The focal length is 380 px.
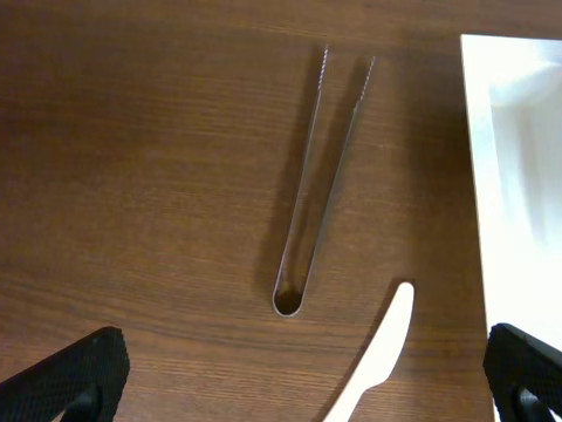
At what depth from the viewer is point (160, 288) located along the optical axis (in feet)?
0.956

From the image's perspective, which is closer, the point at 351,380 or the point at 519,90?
the point at 351,380

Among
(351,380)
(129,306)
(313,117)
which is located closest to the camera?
(351,380)

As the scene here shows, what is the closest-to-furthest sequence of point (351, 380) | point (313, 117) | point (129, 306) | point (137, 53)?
1. point (351, 380)
2. point (129, 306)
3. point (313, 117)
4. point (137, 53)

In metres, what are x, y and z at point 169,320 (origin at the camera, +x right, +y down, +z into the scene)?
(-0.082, 0.080, 0.285)

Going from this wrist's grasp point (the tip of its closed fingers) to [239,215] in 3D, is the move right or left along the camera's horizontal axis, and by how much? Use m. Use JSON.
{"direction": "left", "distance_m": 0.038}

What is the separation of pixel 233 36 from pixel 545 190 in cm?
29.8

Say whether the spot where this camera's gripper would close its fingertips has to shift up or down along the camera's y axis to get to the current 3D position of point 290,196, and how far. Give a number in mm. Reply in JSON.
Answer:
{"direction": "up", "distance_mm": 46}

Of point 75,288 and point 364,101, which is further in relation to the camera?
point 364,101

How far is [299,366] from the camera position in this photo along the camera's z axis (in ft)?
0.895

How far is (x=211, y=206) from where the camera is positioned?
0.307 m

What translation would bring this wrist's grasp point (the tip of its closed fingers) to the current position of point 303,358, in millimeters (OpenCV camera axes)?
(11, 72, 179)

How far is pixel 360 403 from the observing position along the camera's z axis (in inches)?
10.40

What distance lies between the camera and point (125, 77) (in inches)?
13.42

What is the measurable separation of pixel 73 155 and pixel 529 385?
0.342 meters

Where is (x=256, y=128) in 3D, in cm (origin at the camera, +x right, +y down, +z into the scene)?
(-2.0, -7.0, 32.3)

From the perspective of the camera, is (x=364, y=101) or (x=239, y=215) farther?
(x=364, y=101)

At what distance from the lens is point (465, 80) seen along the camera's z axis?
0.899 ft

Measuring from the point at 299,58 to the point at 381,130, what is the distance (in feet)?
0.327

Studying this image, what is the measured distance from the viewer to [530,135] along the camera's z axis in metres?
0.305

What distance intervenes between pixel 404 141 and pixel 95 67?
0.908ft

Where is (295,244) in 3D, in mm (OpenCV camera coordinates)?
(12, 26, 296)

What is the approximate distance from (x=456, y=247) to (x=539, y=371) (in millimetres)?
236

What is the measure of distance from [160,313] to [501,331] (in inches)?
9.81

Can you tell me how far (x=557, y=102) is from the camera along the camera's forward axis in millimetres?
282

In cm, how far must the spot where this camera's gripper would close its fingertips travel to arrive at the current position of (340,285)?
19.7

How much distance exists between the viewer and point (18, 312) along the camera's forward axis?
291mm
